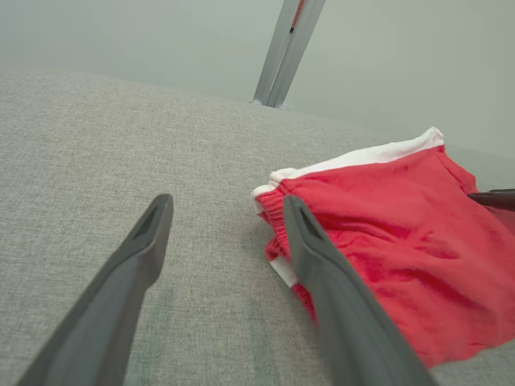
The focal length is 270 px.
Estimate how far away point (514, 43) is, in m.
0.571
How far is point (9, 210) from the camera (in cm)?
15.9
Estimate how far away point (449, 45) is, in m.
0.577
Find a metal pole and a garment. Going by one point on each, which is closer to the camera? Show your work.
Metal pole: pixel (292, 48), depth ≈ 57.8 cm
Garment: pixel (411, 249), depth ≈ 15.4 cm
Depths: 15.4 < 57.8
Answer: garment
